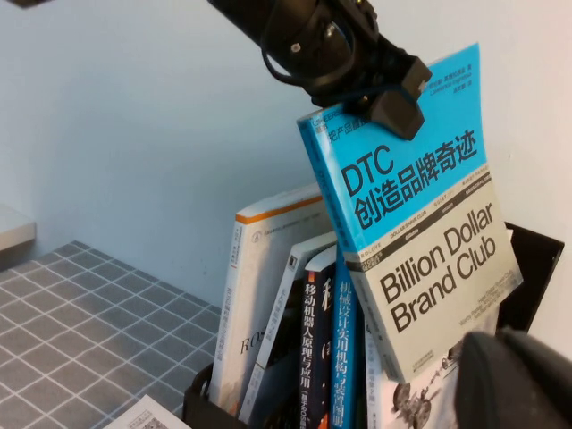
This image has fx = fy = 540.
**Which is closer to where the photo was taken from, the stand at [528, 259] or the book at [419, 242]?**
It looks like the book is nearer.

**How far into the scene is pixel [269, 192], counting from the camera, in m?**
0.729 m.

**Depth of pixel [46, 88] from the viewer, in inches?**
The depth is 33.5 in.

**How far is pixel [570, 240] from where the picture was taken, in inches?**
About 22.3 in from the camera.

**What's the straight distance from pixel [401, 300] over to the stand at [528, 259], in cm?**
About 21.3 cm.

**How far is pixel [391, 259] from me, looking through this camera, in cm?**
I'd say 42.2 cm.

